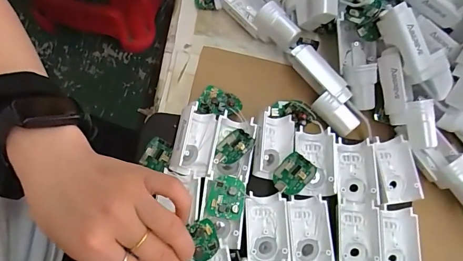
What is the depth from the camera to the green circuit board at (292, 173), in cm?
30.0
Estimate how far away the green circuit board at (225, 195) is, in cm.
29.2
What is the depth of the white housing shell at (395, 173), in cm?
32.5
